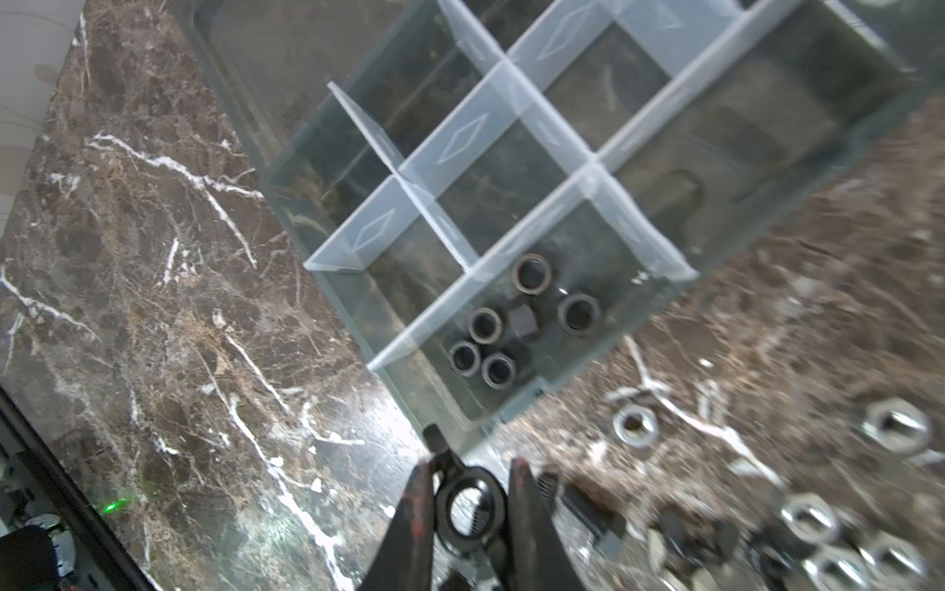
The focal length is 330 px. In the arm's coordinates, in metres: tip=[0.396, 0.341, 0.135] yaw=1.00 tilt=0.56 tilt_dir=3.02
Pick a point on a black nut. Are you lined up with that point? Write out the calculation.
Black nut: pixel (466, 540)
Going straight down, the gripper lands at: (473, 482)
Offset right in the image ≈ 0.004 m
Offset up in the image ≈ -0.001 m
Image right, in the arm's axes = (cos(yaw), sin(yaw)) = (cos(1.00), sin(1.00)) = (0.540, 0.841)
Image up, in the arm's axes = (-sin(yaw), cos(yaw)) = (-0.841, 0.540)
Move = offset right × image right + offset up × image up = 0.004 × (0.540, 0.841) + (-0.001) × (-0.841, 0.540) = (0.003, 0.003) m
New position = tip + move = (0.396, 0.341) + (0.003, 0.003) = (0.399, 0.344) m
Distance to move = √(0.003² + 0.003²) = 0.004 m
Lined up (within 0.02 m)? 0.004 < 0.02, so yes
